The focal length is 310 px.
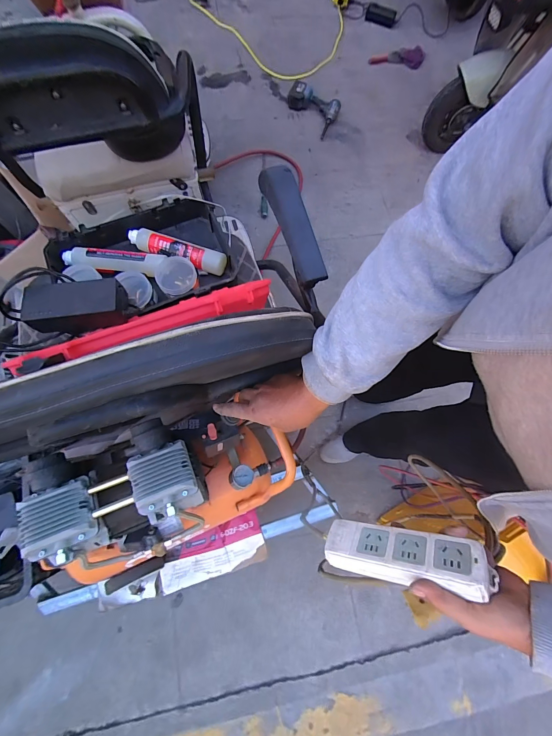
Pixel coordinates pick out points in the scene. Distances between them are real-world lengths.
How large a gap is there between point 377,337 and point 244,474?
48.1 centimetres

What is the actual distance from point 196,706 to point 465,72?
2493 millimetres

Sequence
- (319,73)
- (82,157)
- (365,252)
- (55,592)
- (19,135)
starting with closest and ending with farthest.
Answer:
(19,135) → (82,157) → (55,592) → (365,252) → (319,73)

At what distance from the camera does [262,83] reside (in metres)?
1.71

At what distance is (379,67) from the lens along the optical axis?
1916 millimetres

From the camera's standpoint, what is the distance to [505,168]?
182 millimetres

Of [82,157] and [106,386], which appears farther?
[82,157]

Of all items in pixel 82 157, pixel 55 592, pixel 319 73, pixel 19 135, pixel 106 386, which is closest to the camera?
pixel 106 386

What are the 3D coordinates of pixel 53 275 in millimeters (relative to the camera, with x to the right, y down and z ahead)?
(-404, -168, 568)

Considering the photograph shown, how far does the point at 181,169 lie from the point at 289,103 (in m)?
1.28

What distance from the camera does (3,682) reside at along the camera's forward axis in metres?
0.89

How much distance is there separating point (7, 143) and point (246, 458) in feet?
2.64

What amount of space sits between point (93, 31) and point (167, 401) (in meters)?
0.58

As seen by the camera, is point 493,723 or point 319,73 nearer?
point 493,723

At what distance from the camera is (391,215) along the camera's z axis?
4.970 ft

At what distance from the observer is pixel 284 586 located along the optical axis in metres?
1.00

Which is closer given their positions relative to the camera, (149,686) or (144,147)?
(144,147)

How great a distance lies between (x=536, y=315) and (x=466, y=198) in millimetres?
95

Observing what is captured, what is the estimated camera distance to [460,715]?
35.63 inches

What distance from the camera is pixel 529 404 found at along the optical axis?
21.9 centimetres

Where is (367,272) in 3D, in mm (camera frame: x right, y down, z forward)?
(88, -93, 302)

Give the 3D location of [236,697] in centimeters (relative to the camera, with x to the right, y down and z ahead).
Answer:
(-11.6, 95.8, 90.8)

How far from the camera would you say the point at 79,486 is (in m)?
0.51
